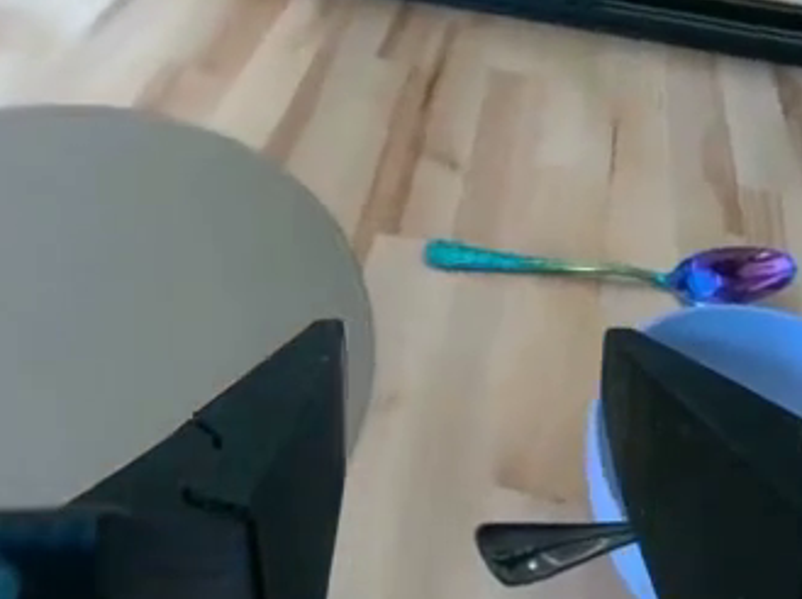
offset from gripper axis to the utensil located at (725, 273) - 16 centimetres right, 12 centimetres down
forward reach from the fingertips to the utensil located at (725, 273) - 30 centimetres
